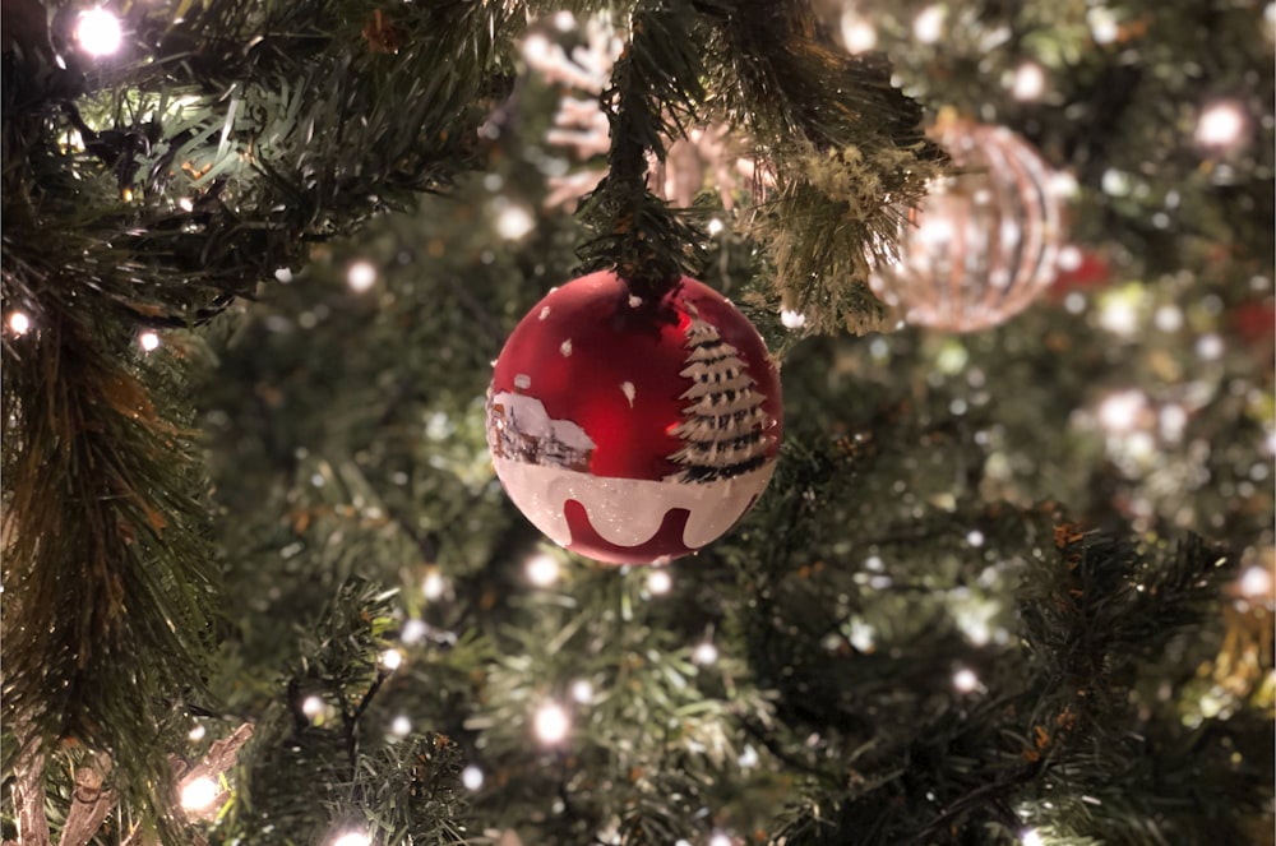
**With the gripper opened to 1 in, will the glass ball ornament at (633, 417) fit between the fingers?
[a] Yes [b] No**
b

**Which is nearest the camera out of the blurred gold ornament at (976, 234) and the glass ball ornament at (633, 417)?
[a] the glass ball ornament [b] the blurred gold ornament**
a

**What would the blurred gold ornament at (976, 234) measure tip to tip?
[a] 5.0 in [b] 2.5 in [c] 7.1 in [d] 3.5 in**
d

